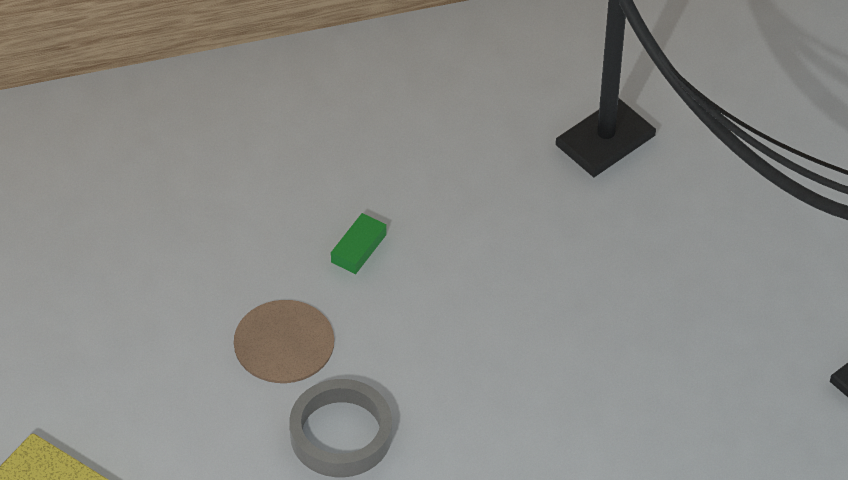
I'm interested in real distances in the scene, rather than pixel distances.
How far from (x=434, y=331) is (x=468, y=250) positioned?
4.24 inches

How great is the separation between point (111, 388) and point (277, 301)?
0.19 metres

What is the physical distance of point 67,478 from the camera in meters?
2.61

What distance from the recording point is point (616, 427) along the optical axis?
2.69 m

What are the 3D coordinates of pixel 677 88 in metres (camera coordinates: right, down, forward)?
(0.249, -0.149, 2.738)

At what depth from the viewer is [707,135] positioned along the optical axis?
292.5 cm

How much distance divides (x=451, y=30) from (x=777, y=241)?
1.438 feet

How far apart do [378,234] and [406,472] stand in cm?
27.8

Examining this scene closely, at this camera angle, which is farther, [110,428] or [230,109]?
[230,109]

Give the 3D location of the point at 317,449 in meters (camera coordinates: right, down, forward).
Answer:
(-0.101, 0.199, 2.648)

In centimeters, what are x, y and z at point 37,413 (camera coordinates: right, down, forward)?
(-37.4, 16.8, 270.1)

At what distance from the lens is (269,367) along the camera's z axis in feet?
8.96

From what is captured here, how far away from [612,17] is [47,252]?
61.7 centimetres

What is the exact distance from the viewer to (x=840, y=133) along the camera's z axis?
9.605 feet

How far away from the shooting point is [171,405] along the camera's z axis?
8.884ft

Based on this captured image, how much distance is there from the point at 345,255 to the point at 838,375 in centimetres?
50.4

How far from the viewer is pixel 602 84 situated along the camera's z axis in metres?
2.84

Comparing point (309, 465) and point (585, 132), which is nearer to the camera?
point (309, 465)

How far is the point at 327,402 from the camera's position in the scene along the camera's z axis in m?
2.71

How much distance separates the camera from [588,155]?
2.89 metres
